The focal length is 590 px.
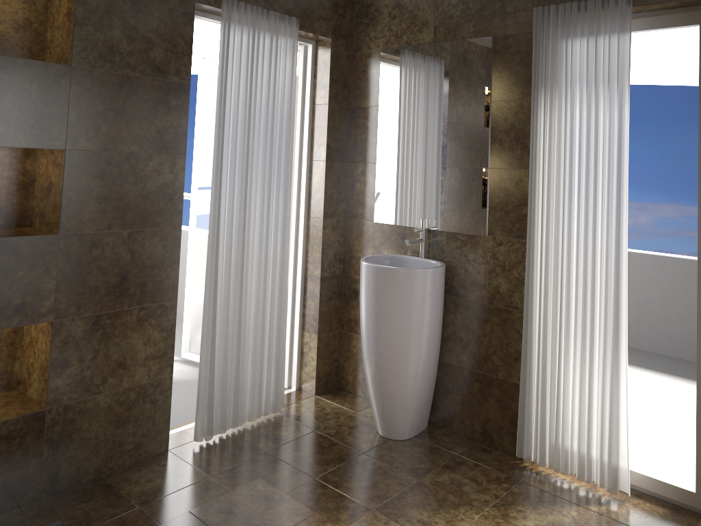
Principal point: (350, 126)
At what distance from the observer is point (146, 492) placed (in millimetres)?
2498

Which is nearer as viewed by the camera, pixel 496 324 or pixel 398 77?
pixel 496 324

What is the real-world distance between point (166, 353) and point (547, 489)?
6.11 feet

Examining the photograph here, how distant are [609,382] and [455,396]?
2.80ft

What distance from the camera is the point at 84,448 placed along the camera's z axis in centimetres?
256

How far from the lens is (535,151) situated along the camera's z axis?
2952 millimetres

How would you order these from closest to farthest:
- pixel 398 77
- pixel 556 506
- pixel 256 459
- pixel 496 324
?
pixel 556 506 < pixel 256 459 < pixel 496 324 < pixel 398 77

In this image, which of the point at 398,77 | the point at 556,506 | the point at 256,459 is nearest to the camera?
the point at 556,506

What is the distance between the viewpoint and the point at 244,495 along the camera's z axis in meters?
2.29

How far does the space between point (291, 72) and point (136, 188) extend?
111 cm

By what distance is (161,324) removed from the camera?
9.30 ft

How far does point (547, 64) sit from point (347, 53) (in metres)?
1.35

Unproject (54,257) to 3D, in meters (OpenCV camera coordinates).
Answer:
(-1.23, 0.54, 2.47)

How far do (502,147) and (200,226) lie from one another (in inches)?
88.2

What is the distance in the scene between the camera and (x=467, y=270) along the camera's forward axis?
3.20m

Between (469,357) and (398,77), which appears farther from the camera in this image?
(398,77)

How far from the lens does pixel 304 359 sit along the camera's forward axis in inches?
145

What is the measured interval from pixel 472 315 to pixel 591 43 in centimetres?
153

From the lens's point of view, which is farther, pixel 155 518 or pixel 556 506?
pixel 556 506

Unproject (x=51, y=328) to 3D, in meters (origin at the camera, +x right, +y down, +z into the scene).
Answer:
(-1.25, 0.84, 2.46)

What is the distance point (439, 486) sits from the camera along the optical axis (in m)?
2.64

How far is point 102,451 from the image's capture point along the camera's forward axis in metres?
2.61

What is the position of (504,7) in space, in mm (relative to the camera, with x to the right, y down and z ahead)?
(825, -642, 3174)
